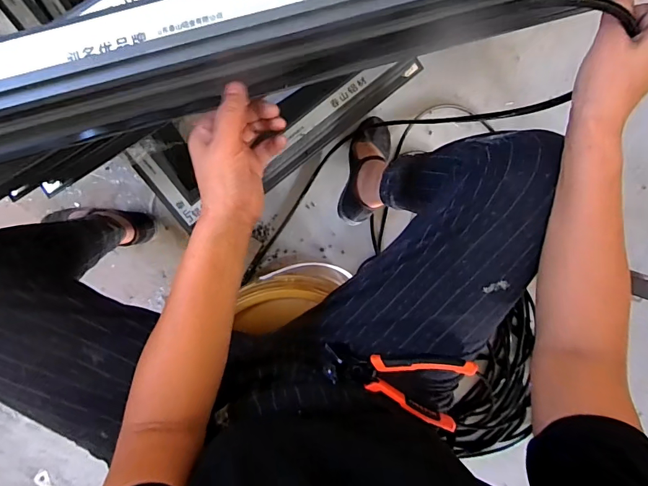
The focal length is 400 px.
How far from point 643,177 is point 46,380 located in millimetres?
1256

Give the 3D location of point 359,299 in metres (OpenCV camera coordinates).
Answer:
(0.043, 0.069, 0.487)

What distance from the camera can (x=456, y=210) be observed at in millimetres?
441

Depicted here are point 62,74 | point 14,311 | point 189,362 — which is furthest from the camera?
point 14,311

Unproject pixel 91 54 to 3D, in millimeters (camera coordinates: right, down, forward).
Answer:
(-169, -138, 290)

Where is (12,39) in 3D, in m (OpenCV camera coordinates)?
(-0.224, -0.146, 0.285)

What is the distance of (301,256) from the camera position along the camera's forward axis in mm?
949

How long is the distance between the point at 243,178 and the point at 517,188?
0.27 meters

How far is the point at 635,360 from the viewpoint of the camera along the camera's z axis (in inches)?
41.42

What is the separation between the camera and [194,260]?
0.35m

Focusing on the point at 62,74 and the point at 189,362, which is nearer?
the point at 62,74

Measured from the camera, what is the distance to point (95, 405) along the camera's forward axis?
44.6 cm

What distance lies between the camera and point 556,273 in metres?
0.39

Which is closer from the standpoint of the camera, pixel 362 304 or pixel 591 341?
pixel 591 341

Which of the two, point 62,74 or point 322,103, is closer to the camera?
point 62,74

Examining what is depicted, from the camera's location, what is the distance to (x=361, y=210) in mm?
807

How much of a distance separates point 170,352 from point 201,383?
49 millimetres

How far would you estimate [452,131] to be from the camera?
35.24 inches

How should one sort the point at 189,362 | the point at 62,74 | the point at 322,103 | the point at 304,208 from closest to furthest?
the point at 62,74 → the point at 189,362 → the point at 322,103 → the point at 304,208

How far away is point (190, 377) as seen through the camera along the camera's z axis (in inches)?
14.51

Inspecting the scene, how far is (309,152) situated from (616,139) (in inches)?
19.49

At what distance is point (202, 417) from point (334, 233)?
60.2cm

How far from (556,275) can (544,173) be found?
0.335 feet
